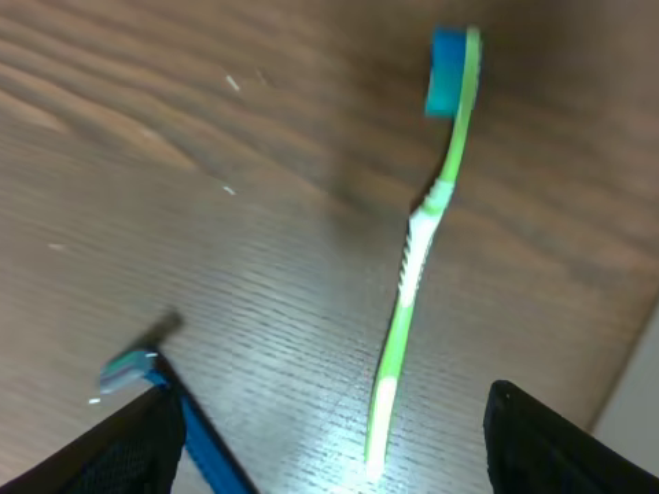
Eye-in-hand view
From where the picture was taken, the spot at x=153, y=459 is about eighty millimetres away.
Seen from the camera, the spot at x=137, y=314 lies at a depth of two hundred four millimetres.
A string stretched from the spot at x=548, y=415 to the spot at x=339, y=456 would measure one hundred forty-seven millimetres.
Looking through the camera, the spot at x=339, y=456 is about two hundred three millimetres away.
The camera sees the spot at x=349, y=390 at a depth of one hundred ninety-eight millimetres.
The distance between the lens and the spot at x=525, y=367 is one hundred ninety millimetres.
